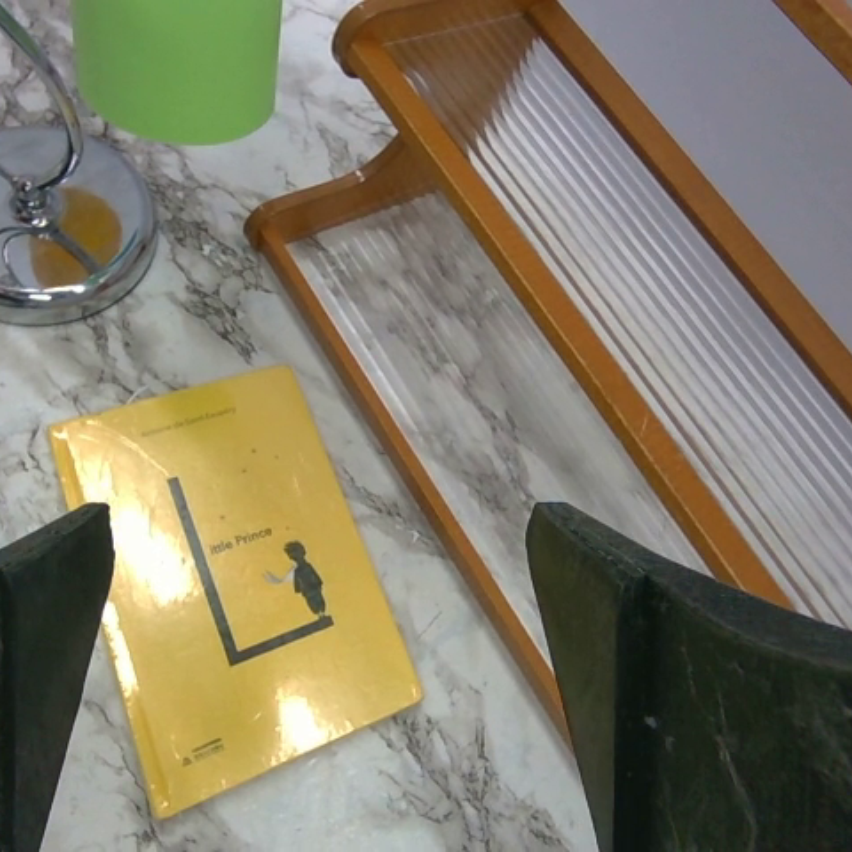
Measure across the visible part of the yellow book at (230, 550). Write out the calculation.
Real size: about 21.1 cm
Edge pixels: (187, 392), (288, 758)
Apparent size = sqrt((288 - 187)^2 + (758 - 392)^2) = 380 px
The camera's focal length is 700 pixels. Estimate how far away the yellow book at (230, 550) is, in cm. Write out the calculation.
Depth = focal length * real size / apparent size = 700 * 21.1 / 380 = 38.9 cm
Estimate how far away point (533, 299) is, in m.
0.32
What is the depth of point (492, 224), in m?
0.33
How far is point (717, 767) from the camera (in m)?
0.08
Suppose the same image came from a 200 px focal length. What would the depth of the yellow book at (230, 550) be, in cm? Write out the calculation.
Depth = focal length * real size / apparent size = 200 * 21.1 / 380 = 11.1 cm
